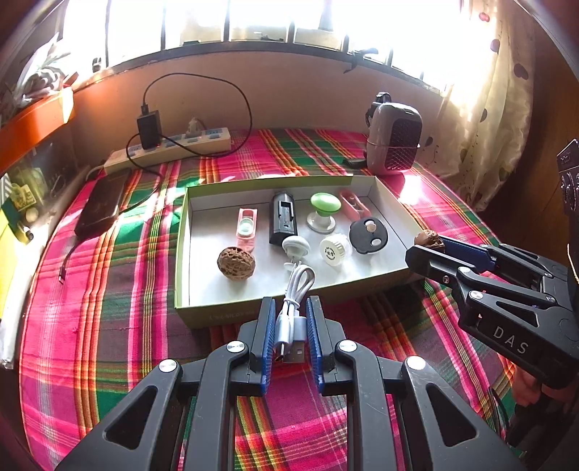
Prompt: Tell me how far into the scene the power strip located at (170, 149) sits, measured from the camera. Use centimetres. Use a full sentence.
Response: The estimated depth of the power strip located at (170, 149) from the camera is 32.7 cm.

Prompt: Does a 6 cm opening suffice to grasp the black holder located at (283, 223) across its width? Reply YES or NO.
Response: YES.

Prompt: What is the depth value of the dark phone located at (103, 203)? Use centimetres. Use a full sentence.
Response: The distance between the lens and the dark phone located at (103, 203) is 23.1 cm.

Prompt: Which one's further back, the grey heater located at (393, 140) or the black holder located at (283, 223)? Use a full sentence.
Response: Of the grey heater located at (393, 140) and the black holder located at (283, 223), the one with the larger depth is the grey heater.

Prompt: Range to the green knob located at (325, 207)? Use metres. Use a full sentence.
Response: In this image, the depth of the green knob located at (325, 207) is roughly 0.222 m.

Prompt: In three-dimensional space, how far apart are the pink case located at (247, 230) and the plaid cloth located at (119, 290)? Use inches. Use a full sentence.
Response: A straight line from the pink case located at (247, 230) to the plaid cloth located at (119, 290) would be 5.6 in long.

